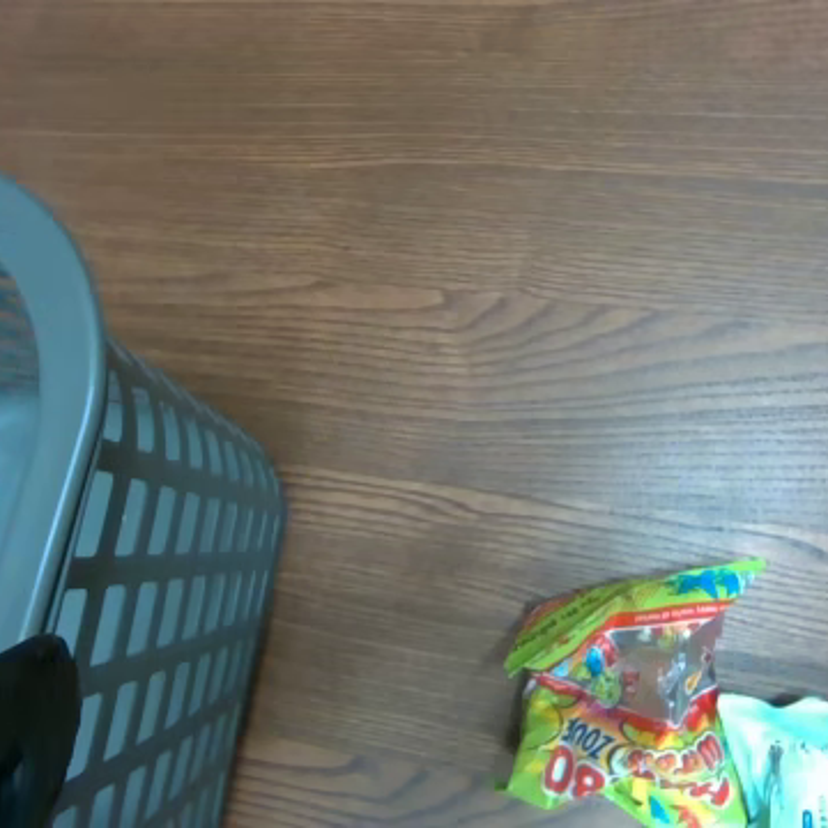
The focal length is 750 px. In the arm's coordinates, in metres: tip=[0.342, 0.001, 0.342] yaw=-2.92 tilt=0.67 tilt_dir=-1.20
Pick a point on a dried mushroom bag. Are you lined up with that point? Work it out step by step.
Dried mushroom bag: pixel (612, 647)
Going straight down, the gripper lands at: (531, 596)
Offset right in the image ≈ 0.043 m
Offset up in the image ≈ -0.023 m
Image right, in the arm's axes = (cos(yaw), sin(yaw)) = (cos(-2.92), sin(-2.92)) = (-0.976, -0.220)
Image up, in the arm's axes = (-sin(yaw), cos(yaw)) = (0.220, -0.976)
Move = offset right · image right + offset up · image up = 0.043 · (-0.976, -0.220) + (-0.023) · (0.220, -0.976) = (-0.047, 0.013) m
Goal = tip + move = (0.342, 0.001) + (-0.047, 0.013) = (0.295, 0.014) m
Length of the move = √((-0.047)² + 0.013²) = 0.049 m
Lined up (within 0.02 m)? 0.049 ≥ 0.02, so no
